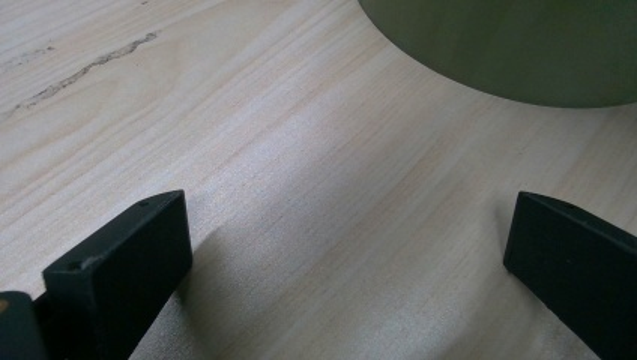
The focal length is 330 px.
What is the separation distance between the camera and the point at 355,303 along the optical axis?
3.64 inches

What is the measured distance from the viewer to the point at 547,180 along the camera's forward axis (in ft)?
0.360

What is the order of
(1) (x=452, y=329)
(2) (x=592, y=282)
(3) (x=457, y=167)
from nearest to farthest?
1. (2) (x=592, y=282)
2. (1) (x=452, y=329)
3. (3) (x=457, y=167)

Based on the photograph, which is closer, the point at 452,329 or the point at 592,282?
the point at 592,282

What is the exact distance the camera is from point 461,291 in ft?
0.308

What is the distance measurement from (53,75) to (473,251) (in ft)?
0.554

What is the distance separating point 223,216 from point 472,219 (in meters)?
0.079

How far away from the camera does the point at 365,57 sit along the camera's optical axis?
0.134 meters

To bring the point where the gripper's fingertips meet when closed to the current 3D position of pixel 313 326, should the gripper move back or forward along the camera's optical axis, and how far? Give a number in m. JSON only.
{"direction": "back", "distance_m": 0.024}

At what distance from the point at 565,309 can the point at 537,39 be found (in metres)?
0.078

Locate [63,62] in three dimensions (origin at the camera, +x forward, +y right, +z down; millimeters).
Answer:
(133, -105, -49)

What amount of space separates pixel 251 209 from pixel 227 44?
0.250 ft

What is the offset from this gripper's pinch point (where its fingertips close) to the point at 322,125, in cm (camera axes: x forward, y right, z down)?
(0.6, -0.8, -2.8)

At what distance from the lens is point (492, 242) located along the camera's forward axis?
100 mm

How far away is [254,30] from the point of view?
14.1 cm

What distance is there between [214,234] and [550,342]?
100mm

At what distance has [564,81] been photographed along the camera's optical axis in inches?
4.32

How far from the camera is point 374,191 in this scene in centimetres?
10.8

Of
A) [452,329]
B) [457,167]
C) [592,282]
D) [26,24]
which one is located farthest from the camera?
[26,24]

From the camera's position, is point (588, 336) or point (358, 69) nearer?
point (588, 336)

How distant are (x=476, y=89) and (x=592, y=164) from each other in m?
0.047

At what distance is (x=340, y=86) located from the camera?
0.127 m

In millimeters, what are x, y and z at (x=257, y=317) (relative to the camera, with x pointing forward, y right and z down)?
(91, -17, 38)

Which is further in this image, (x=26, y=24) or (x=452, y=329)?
(x=26, y=24)

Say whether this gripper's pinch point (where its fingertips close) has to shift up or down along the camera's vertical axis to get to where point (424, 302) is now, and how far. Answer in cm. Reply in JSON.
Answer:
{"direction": "down", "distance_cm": 2.7}

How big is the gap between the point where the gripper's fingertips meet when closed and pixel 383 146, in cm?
2.4

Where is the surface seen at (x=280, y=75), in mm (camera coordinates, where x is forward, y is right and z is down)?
(130, -15, -42)
